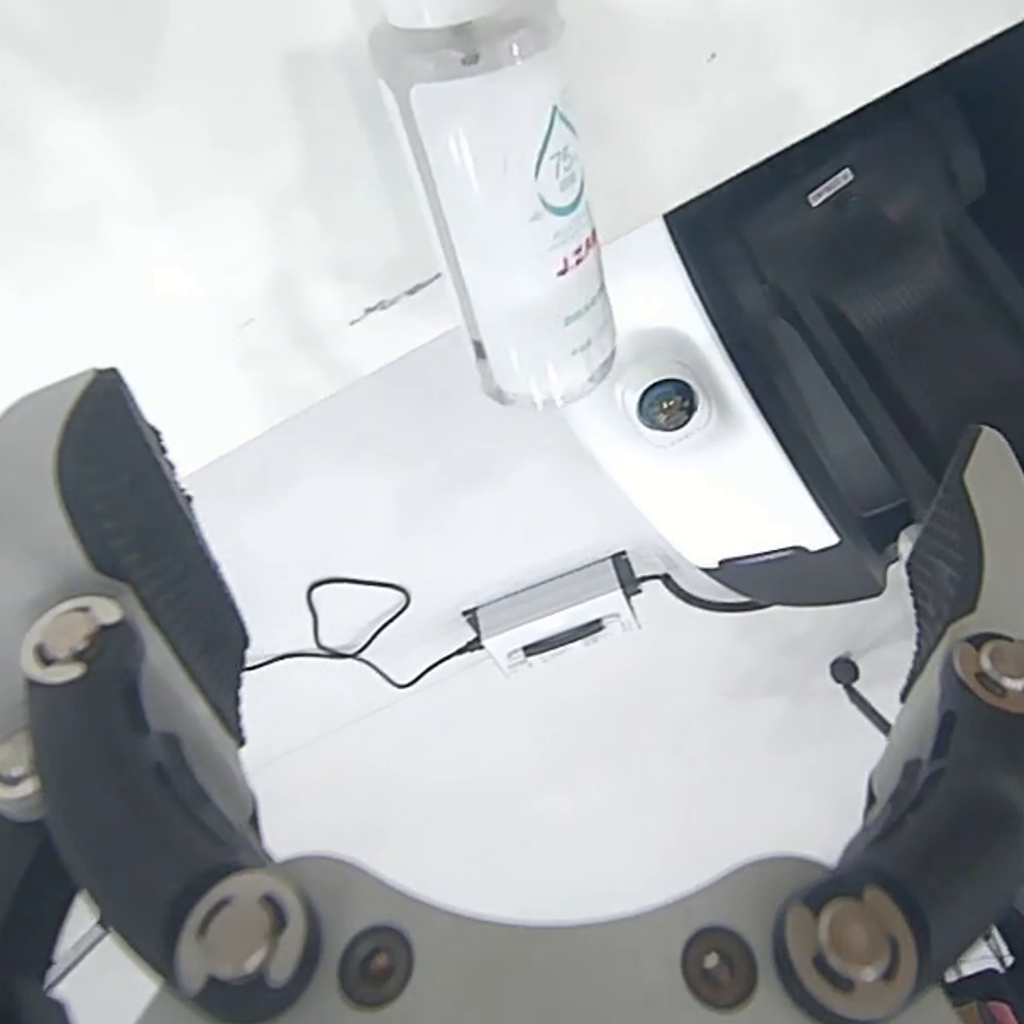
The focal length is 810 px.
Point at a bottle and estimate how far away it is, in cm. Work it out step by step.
Position in the image: (462, 44)
Edges: (395, 96), (557, 42)
Size in the image = √((557 − 395)² + (96 − 42)²) = 171 px
Actual size ≈ 3.3 cm
Distance = focal length × actual size / size in the image = 810 × 3.3 / 171 = 15.6 cm
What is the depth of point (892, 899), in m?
0.06
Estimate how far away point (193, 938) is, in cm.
5.8
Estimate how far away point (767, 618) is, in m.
1.51
